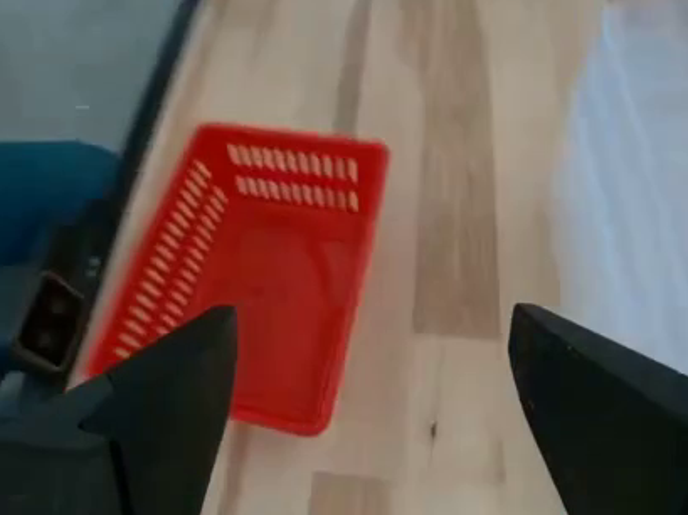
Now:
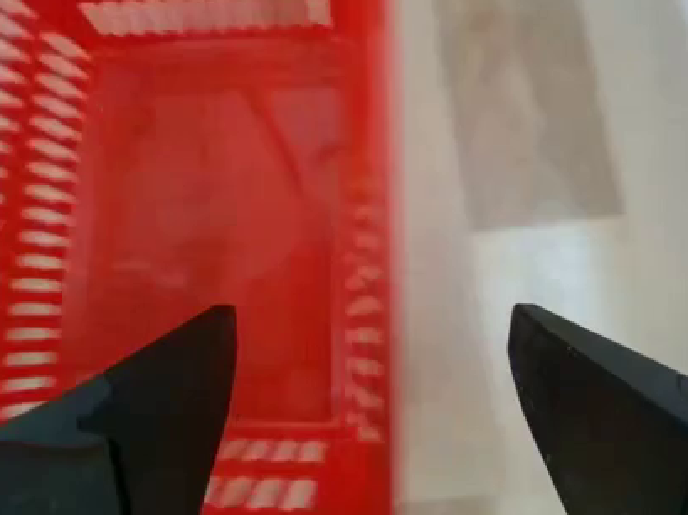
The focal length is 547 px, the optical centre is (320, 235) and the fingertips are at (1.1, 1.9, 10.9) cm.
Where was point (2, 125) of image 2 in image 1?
[185, 226]
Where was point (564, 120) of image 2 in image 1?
[477, 285]
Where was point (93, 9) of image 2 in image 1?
[240, 179]
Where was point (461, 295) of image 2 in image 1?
[401, 368]
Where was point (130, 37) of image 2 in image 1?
[251, 196]
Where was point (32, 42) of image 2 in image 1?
[207, 190]
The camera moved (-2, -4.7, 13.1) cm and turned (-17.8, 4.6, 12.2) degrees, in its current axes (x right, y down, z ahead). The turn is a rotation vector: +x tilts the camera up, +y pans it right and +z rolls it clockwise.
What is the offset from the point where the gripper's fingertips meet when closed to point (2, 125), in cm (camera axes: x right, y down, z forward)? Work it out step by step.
In image 1: (185, 226)
Lens distortion: small
With the camera's turn undone = (185, 226) rotated by (17.8, -4.6, -12.2) degrees = (112, 85)
Disparity in x = 112 - 2 = 110 px
Pixels from centre = 112 - 320 = -208 px
Depth = (focal length * move right - pixels from centre * move ahead) / disparity = (547 * (-2) - (-208) * 13.1) / 110 = (-1094 - (-2724.8)) / 110 = 1630.8 / 110 = 14.8 cm
Right of the camera = (x - centre x) * depth / focal length = (2 - 320) * 14.8 / 547 = -8.6 cm
Down from the camera = (y - centre y) * depth / focal length = (125 - 235) * 14.8 / 547 = -3.0 cm
Offset = (right, down, depth) - fingertips = (-8.6, -3.0, 14.8) - (1.1, 1.9, 10.9) = (-9.7, -4.9, 3.9) cm
Between the fingers? no
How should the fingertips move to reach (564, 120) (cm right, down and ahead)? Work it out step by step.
In image 1: (477, 285)
Lens distortion: small
With the camera's turn undone = (477, 285) rotated by (17.8, -4.6, -12.2) degrees = (423, 84)
Disparity in x = 423 - 564 = -141 px
Pixels from centre = 423 - 320 = 103 px
Depth = (focal length * move right - pixels from centre * move ahead) / disparity = (547 * (-2) - 103 * 13.1) / (-141) = (-1094 - 1349.3) / (-141) = -2443.3 / (-141) = 17.3 cm
Right of the camera = (x - centre x) * depth / focal length = (564 - 320) * 17.3 / 547 = 7.7 cm
Down from the camera = (y - centre y) * depth / focal length = (120 - 235) * 17.3 / 547 = -3.6 cm
Offset = (right, down, depth) - fingertips = (7.7, -3.6, 17.3) - (1.1, 1.9, 10.9) = (6.6, -5.5, 6.4) cm
Between the fingers? no
